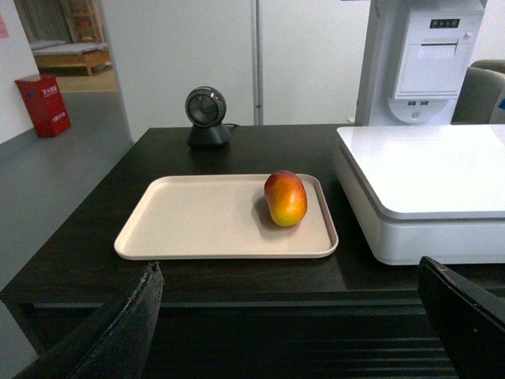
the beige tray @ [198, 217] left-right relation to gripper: left
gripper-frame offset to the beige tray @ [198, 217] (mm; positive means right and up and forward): -103, -209, 333
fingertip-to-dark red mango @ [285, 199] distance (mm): 343
